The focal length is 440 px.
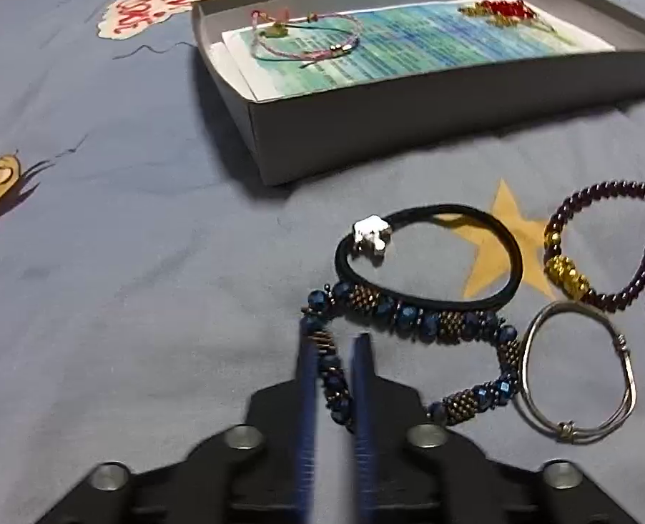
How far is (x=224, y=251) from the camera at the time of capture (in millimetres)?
143

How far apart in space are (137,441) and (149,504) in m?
0.04

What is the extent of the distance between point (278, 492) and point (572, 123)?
0.21m

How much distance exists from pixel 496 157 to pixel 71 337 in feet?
0.56

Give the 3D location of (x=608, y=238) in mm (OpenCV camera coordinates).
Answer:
(112, -8, 146)

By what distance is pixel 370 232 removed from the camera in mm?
145

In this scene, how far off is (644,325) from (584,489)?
0.10 metres

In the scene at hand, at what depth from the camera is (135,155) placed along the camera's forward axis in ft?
0.60

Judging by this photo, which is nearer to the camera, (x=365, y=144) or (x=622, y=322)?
(x=622, y=322)

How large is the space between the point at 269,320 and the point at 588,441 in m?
0.10

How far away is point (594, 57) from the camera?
6.66 inches

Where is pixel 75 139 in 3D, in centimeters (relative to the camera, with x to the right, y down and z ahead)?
(-13.1, -6.3, 20.0)

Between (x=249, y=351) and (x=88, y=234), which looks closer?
(x=249, y=351)

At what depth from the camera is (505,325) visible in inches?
5.07

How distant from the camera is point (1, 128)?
0.715ft

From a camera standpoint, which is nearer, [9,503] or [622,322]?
[9,503]

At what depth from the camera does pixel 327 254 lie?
14.3cm

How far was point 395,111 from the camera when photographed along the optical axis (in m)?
0.16

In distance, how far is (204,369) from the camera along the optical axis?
11.6 cm

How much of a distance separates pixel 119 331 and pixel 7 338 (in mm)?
42

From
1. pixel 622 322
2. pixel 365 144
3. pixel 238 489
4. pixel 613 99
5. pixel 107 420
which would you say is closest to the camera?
pixel 238 489

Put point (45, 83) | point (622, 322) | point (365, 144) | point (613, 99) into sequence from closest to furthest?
point (622, 322) < point (365, 144) < point (613, 99) < point (45, 83)

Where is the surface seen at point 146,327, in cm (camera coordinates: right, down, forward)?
(-5.2, 1.9, 12.2)
